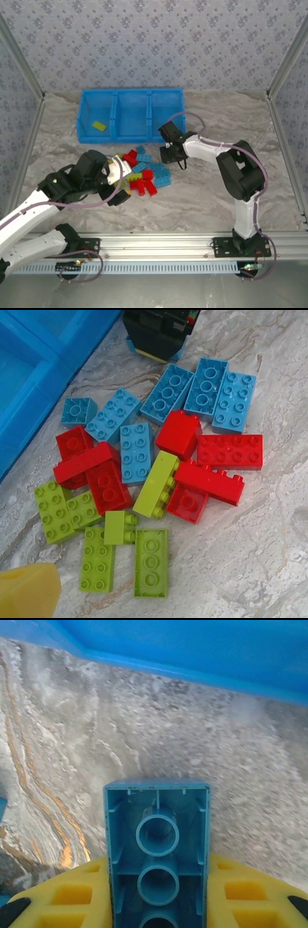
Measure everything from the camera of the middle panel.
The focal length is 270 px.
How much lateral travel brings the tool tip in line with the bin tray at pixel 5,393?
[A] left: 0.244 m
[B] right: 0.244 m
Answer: A
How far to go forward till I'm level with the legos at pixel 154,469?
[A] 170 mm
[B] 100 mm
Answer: A
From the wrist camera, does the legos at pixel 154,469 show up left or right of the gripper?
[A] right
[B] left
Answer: B
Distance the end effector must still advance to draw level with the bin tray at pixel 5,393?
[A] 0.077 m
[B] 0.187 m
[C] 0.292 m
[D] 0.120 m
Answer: C
